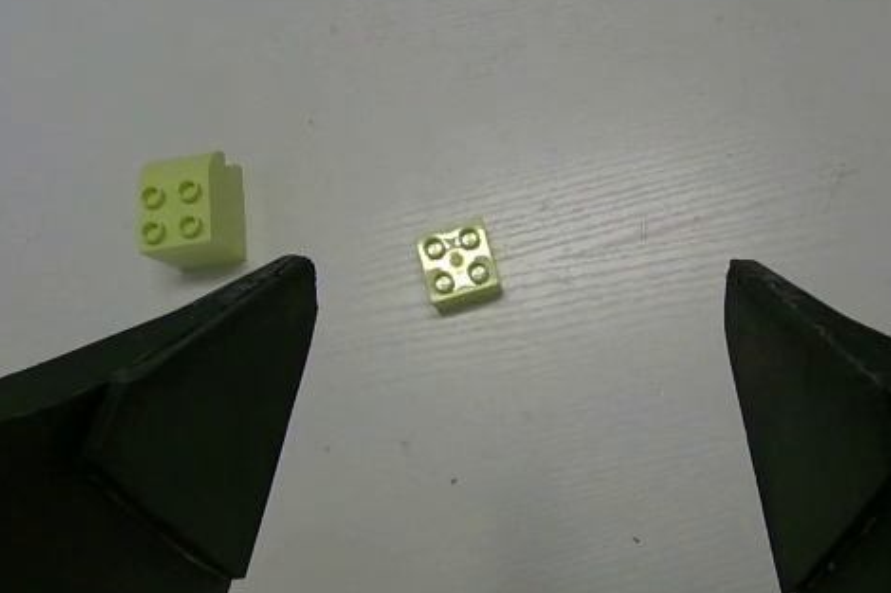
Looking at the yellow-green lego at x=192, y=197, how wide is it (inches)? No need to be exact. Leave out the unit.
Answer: 2
